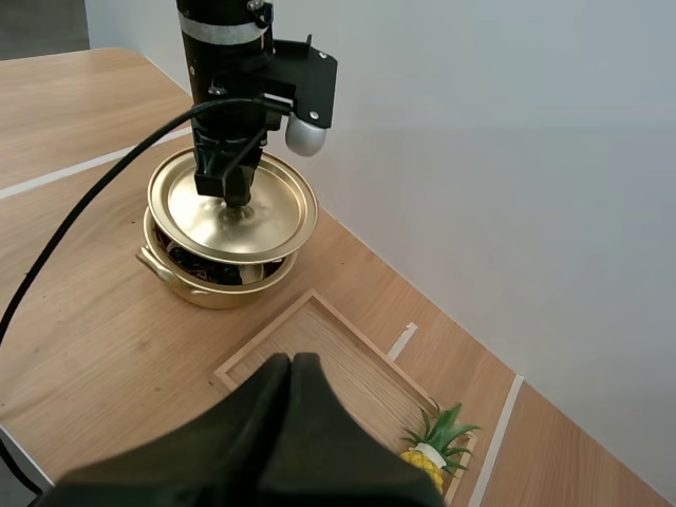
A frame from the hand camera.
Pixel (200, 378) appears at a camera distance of 413 millimetres.
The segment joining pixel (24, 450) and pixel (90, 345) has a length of 96 millimetres.
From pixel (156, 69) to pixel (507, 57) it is 574 millimetres.
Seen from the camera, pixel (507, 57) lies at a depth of 401 millimetres.
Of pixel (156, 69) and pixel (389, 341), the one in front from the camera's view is pixel (389, 341).
